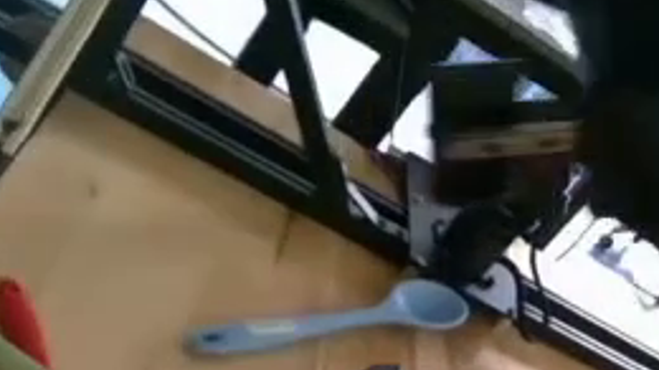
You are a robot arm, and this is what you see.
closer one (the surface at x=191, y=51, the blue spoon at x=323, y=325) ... The blue spoon at x=323, y=325
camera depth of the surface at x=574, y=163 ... 11 in
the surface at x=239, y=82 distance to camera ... 33 in
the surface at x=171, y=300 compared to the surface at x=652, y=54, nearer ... The surface at x=652, y=54
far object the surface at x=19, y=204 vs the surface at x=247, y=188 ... The surface at x=247, y=188
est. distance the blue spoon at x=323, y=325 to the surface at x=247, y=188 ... 6 in
